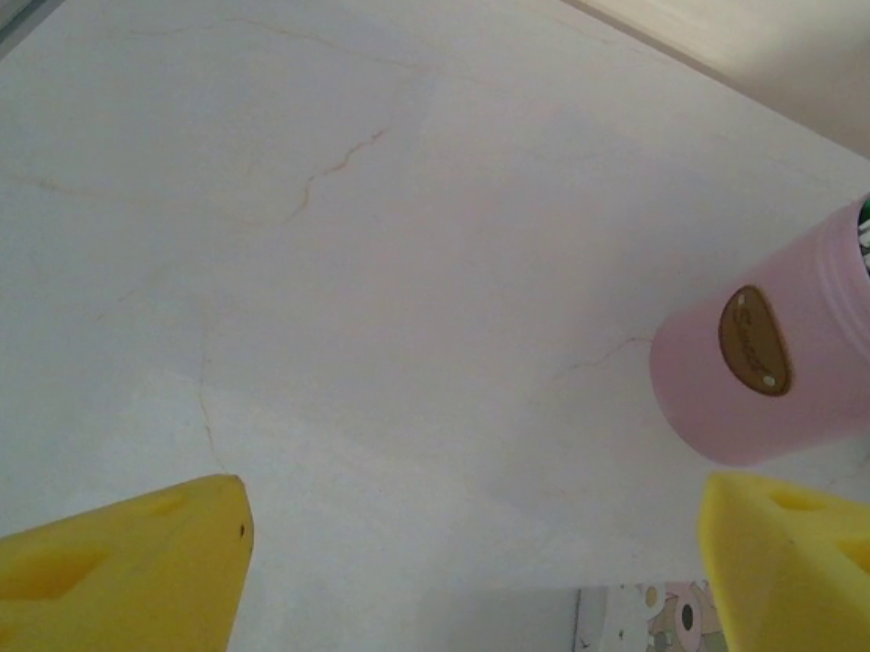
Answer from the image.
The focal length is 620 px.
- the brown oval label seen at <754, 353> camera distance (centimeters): 30.8
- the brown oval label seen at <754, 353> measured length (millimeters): 55
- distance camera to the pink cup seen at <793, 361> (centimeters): 29.0
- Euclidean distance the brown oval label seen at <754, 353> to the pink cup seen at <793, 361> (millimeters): 21
